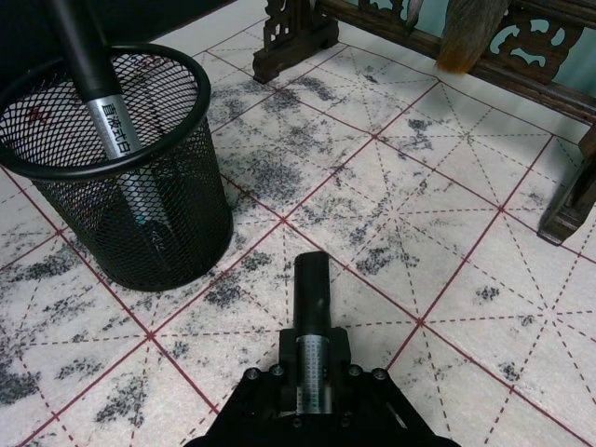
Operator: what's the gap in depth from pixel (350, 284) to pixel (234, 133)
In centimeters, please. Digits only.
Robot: 7.7
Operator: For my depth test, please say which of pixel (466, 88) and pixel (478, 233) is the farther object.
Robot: pixel (466, 88)
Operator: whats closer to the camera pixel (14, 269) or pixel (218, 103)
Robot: pixel (14, 269)
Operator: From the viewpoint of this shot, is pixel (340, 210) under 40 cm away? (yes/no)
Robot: Yes.
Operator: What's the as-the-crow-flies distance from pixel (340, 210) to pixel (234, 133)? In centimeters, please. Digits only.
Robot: 11.0
